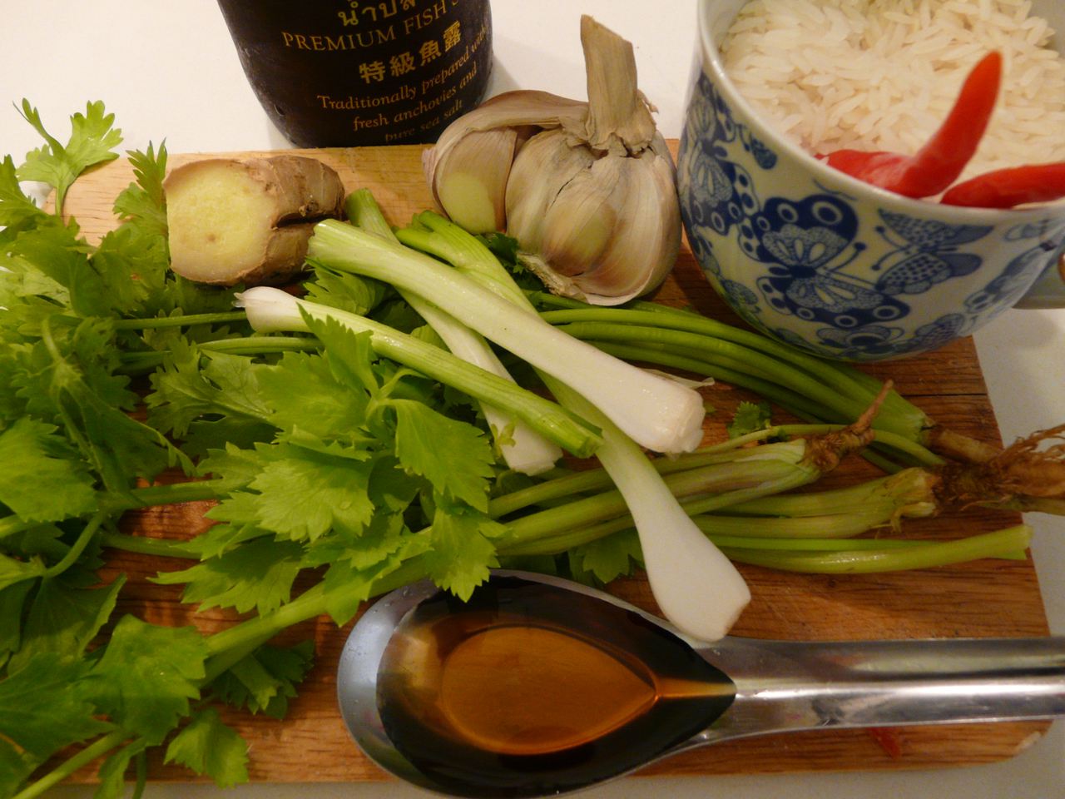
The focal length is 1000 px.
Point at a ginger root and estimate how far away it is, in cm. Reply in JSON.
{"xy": [246, 217], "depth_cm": 24.0}
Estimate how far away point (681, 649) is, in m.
0.22
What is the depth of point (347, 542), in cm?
20.5
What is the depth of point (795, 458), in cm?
21.9
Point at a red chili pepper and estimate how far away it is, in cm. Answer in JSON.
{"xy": [939, 146], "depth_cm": 17.5}
